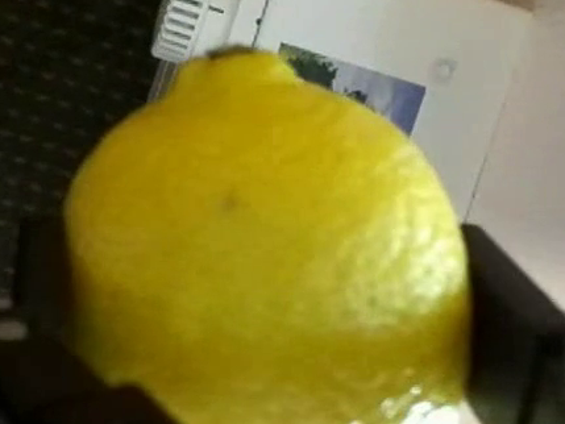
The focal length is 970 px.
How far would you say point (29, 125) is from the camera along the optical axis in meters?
1.073

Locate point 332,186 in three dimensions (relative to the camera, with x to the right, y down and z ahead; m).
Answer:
(0.007, -0.004, 0.146)

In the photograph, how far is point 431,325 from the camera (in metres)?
0.147

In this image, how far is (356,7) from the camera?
49.3 cm

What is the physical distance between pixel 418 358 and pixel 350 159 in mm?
30

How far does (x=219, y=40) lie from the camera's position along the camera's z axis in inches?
19.56

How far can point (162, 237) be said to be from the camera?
13.9 centimetres

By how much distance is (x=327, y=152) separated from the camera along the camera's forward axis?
0.489 feet

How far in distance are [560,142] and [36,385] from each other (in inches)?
14.64

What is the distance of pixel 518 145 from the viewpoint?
0.490 meters

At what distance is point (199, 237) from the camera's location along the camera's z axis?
139 millimetres

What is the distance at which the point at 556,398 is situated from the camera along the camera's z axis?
132 mm

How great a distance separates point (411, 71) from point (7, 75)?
67.1 cm

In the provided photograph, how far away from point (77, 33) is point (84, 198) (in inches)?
37.78

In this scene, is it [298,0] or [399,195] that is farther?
[298,0]

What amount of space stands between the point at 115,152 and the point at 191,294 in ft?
0.094

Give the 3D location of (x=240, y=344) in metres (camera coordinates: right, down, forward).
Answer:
(-0.006, 0.018, 0.136)

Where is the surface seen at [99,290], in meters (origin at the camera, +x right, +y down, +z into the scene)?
(-0.027, 0.012, 0.140)

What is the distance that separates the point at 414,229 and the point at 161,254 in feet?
0.123
